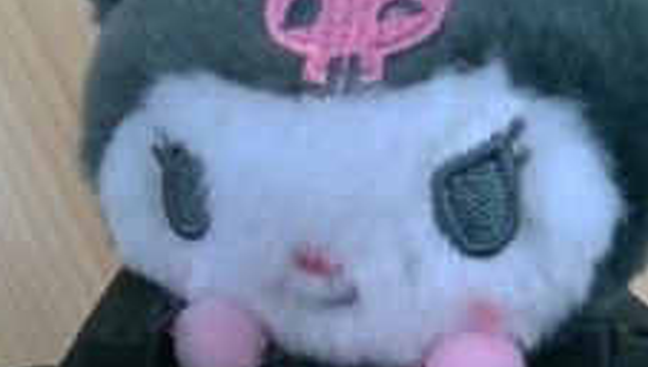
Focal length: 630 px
Question: How far away does the small plush toy at (x=354, y=225) sit from the point where this was shot?
Answer: 2.7 inches

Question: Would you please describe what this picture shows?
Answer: It shows a close-up of a plush character with a white face, a dark hood and a pink skull emblem, in front of a light wood-grain surface.

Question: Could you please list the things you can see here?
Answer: A plush toy, a black object, and a wood-grain surface

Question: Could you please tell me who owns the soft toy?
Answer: I'm sorry, but I can't tell who owns it from the photo.

Question: Under 1.5 inches from the camera, the spot at pixel (x=635, y=7)? (yes/no)
Answer: No

Question: How far does the camera sit from the spot at pixel (x=179, y=199)?
Answer: 2.9 inches

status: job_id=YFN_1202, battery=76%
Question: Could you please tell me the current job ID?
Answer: The job ID is YFN_1202.

